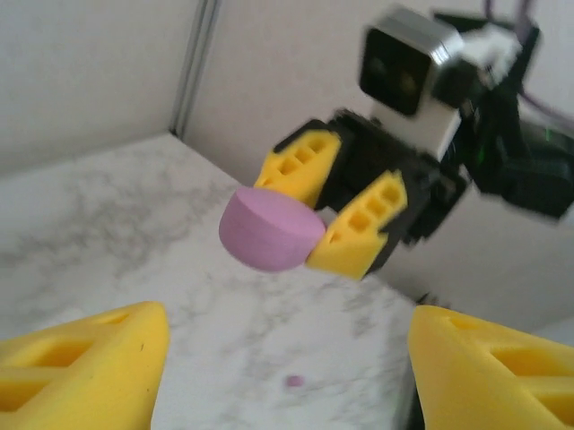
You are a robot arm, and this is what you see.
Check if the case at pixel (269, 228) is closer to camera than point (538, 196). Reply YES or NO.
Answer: YES
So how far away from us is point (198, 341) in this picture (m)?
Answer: ~0.473 m
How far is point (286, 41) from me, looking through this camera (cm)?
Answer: ~70.8 cm
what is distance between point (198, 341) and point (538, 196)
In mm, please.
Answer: ~418 mm
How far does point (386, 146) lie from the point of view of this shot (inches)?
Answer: ~8.2 in
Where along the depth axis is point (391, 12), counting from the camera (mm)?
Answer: ~169 mm
